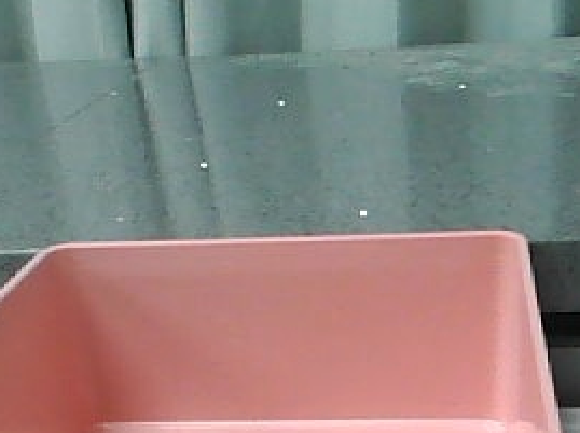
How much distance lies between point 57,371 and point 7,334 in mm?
52

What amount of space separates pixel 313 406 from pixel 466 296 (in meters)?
0.099

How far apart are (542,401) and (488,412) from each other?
0.178 metres

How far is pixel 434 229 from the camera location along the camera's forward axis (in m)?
0.543

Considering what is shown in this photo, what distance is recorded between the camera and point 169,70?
105.7 cm

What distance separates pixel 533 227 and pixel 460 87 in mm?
373

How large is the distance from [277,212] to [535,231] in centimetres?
14.6

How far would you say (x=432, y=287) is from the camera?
514mm

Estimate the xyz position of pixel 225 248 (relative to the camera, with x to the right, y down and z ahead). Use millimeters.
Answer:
(-32, 16, 524)

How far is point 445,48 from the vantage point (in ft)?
3.534

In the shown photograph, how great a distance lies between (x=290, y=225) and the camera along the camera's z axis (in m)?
0.571

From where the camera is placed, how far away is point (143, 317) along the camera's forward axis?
0.540 meters

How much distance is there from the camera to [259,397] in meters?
0.545

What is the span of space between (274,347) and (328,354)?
0.091ft

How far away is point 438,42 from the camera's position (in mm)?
1170

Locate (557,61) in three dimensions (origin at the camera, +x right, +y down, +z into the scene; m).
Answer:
(0.240, -0.139, 0.963)

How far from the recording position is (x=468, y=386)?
0.527m

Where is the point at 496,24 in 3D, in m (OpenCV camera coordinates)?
(0.221, -0.204, 1.150)
